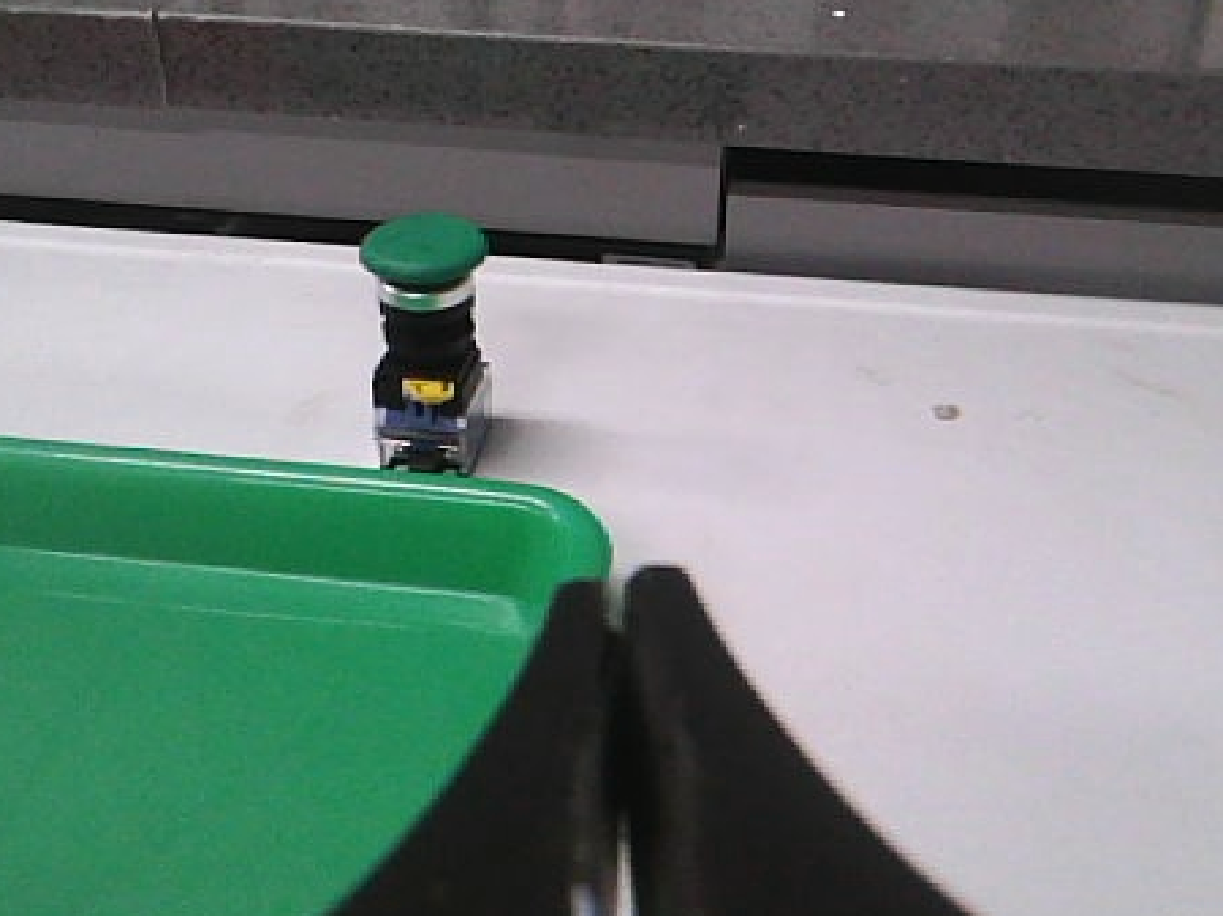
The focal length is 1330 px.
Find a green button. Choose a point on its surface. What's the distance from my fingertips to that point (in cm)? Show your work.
Where the fingertips would meet: pixel (643, 678), depth ≈ 11.7 cm
Green button: pixel (428, 248), depth ≈ 39.8 cm
Ahead = object depth - fingertip depth = 39.8 - 11.7 = 28.1 cm
Right of the fingertips ≈ -5.7 cm
Down from the fingertips ≈ -5.1 cm
Total distance = √(ahead² + right² + down²) = √(28.1² + (-5.7)² + (-5.1)²) = 29.1 cm
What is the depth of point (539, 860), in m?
0.072
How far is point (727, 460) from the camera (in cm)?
43.6
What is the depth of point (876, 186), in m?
0.539
